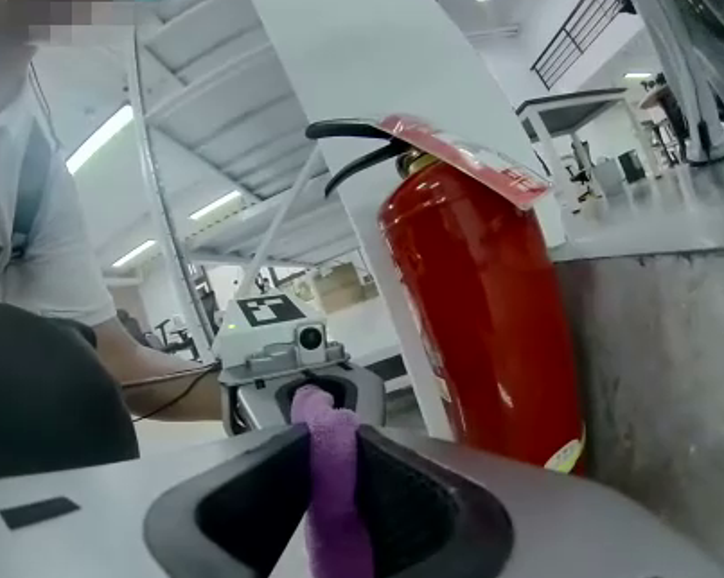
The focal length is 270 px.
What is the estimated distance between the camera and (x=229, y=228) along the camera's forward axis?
61.0 cm

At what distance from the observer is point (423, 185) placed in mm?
183

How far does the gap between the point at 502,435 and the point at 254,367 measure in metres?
0.201

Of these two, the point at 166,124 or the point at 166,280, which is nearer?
the point at 166,124

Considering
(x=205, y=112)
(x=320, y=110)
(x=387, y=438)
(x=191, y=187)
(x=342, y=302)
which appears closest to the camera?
(x=387, y=438)

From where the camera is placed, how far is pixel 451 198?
17.4 cm

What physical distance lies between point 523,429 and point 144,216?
4833 mm

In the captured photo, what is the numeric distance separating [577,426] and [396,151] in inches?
11.25

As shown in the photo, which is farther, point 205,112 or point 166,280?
point 166,280

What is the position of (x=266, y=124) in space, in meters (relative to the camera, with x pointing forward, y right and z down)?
(0.875, -0.342, -0.610)

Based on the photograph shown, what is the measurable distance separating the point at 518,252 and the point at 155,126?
95.1 centimetres

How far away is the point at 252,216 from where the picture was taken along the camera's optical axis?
1.980ft

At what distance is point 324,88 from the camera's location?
0.306 meters

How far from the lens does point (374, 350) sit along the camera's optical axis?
618mm

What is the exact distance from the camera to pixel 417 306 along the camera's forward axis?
0.220 metres

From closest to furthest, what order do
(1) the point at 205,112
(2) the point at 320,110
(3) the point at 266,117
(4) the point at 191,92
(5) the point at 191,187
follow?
(2) the point at 320,110 → (4) the point at 191,92 → (1) the point at 205,112 → (3) the point at 266,117 → (5) the point at 191,187

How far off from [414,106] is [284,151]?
980 mm

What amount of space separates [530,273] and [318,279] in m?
2.197

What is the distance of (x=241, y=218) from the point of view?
0.599 m

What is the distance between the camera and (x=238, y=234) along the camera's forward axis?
2.258 feet

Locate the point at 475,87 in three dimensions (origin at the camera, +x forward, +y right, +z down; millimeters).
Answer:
(299, 153, -264)

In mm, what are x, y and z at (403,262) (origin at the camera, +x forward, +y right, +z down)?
(215, 33, -21)

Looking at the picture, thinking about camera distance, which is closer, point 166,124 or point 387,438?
point 387,438
